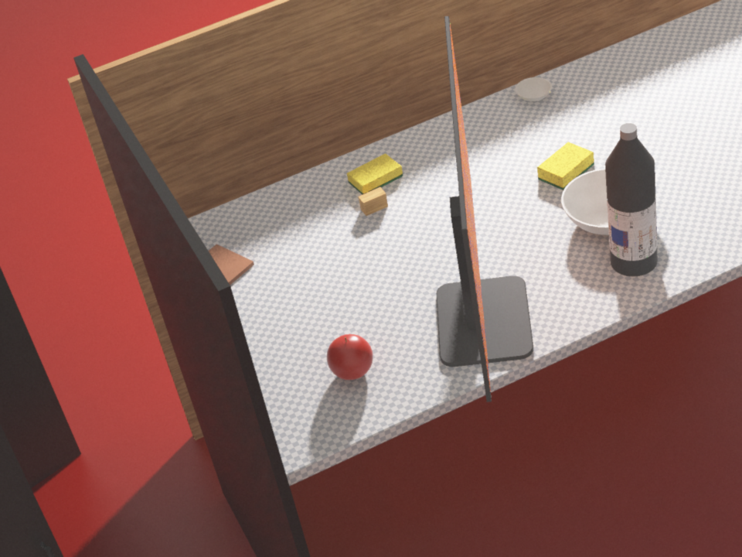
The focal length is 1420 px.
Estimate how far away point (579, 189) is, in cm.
281.9
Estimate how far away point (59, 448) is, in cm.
365.0
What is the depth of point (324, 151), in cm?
334.1
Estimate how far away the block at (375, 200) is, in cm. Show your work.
True size ≈ 5.8 cm
Endpoints: (360, 206), (386, 196)
Apparent size = sqrt((386 - 360)^2 + (206 - 196)^2) = 28 px
Depth = focal length * true size / apparent size = 1420 * 5.8 / 28 = 294.1 cm
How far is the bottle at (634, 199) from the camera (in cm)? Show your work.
True size ≈ 8.6 cm
Endpoints: (607, 200), (655, 199)
Apparent size = sqrt((655 - 607)^2 + (200 - 199)^2) = 48 px
Depth = focal length * true size / apparent size = 1420 * 8.6 / 48 = 254.4 cm
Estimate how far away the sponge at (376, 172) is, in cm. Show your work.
True size ≈ 10.6 cm
Endpoints: (352, 185), (397, 163)
Apparent size = sqrt((397 - 352)^2 + (185 - 163)^2) = 50 px
Depth = focal length * true size / apparent size = 1420 * 10.6 / 50 = 301.0 cm
